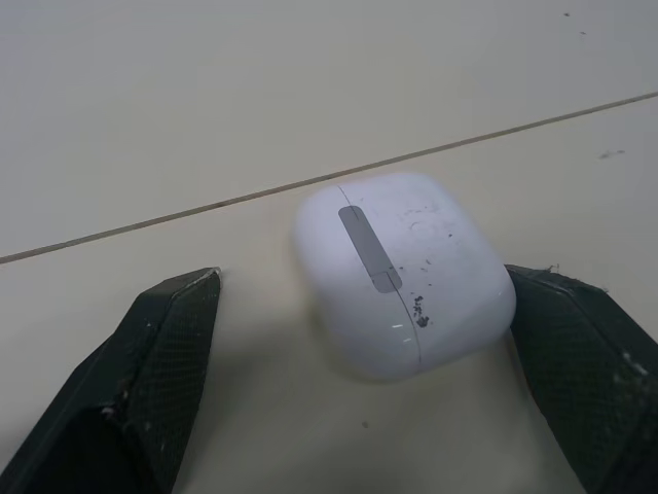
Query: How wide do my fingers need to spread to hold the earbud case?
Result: 43 mm
